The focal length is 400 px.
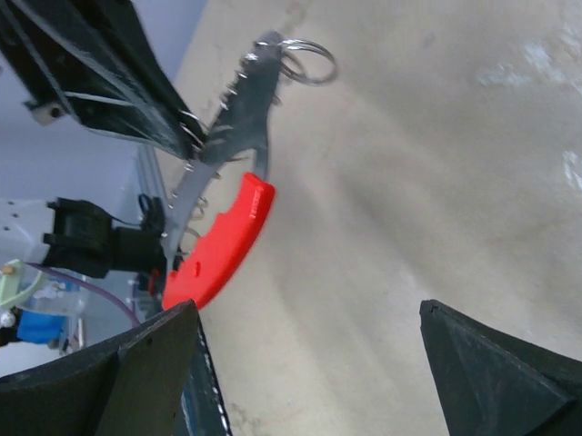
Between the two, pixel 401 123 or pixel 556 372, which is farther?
pixel 401 123

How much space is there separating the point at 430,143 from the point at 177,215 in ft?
0.54

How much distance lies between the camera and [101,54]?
191 mm

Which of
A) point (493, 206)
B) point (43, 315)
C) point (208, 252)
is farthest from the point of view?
point (43, 315)

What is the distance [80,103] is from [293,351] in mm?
235

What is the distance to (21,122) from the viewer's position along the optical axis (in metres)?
0.70

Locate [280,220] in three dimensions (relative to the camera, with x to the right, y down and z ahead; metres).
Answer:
(-0.009, 0.002, 0.375)

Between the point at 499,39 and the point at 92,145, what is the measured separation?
2.420 ft

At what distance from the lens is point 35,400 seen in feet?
0.20

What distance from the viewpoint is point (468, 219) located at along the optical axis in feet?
0.73

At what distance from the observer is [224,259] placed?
150mm

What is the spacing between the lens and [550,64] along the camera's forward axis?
200 millimetres

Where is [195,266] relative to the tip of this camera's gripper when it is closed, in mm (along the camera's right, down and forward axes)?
(-48, -16, 31)

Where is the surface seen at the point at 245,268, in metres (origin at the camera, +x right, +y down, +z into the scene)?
(-0.046, 0.052, 0.409)

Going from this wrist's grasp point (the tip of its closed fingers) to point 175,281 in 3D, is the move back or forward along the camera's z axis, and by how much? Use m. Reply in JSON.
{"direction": "forward", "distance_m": 0.052}

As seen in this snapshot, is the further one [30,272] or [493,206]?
[30,272]

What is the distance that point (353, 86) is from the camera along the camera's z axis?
0.32 meters

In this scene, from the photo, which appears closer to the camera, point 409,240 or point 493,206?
point 493,206

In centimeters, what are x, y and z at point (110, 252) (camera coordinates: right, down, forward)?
(-23.7, 4.5, 53.3)

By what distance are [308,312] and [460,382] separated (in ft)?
0.73

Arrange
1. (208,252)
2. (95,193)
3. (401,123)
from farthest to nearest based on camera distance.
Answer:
(95,193), (401,123), (208,252)

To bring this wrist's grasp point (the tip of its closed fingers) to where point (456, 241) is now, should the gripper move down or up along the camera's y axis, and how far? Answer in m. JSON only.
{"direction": "up", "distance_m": 0.024}

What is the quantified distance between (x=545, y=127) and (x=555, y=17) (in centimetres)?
6.1

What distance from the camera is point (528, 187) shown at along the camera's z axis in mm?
199

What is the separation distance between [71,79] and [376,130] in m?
0.20

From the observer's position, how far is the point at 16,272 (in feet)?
2.72

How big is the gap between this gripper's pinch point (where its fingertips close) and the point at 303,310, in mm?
186
